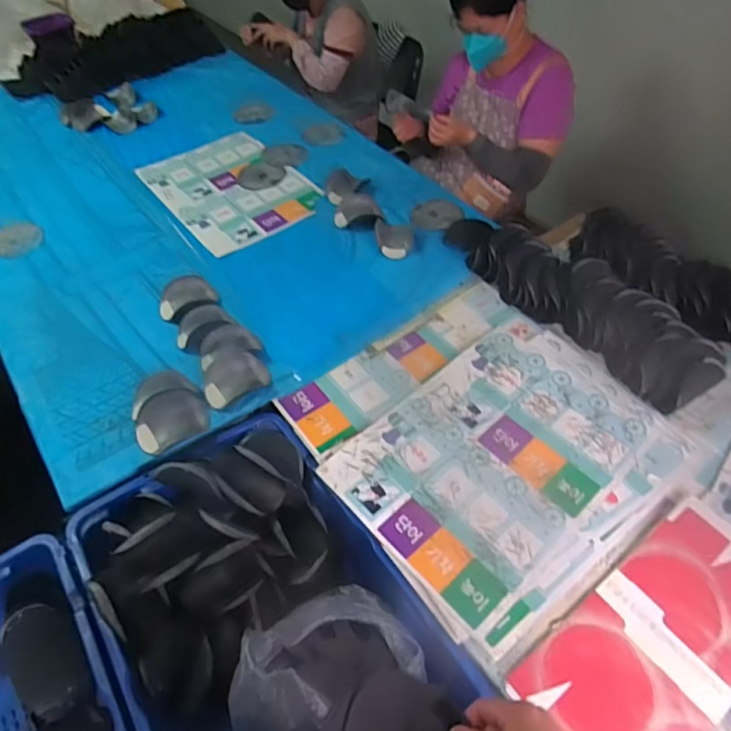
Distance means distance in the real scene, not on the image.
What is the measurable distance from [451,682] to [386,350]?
25.72 inches

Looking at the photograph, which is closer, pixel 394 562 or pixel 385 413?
pixel 394 562

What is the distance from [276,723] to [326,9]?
2451mm

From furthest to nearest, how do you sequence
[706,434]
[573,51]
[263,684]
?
[573,51], [706,434], [263,684]

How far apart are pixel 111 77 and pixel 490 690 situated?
2.461 metres

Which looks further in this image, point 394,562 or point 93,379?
point 93,379

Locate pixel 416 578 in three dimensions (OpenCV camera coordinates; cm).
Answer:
(8.3, 34.6, 86.0)

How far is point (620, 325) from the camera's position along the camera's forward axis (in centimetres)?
110.7

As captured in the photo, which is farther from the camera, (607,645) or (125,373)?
(125,373)

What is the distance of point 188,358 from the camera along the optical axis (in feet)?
3.921

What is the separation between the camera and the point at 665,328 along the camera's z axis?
3.556ft

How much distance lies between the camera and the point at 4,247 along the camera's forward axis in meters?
1.501

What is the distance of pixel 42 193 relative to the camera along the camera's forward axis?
1716mm

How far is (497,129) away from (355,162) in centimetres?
46.9

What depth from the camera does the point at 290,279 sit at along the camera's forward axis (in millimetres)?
1378

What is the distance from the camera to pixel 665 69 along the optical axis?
183.7 centimetres

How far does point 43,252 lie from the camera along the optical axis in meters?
1.474

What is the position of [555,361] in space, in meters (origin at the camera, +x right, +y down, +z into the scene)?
(0.422, -0.010, 1.173)

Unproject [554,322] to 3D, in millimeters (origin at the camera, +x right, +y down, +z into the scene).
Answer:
(432, -98, 1213)

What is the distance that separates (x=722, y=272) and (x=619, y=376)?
41.6 centimetres

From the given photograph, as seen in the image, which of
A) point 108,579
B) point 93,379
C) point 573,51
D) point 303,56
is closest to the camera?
point 108,579

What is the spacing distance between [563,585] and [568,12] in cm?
205.6

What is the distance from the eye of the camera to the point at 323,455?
1.023 m
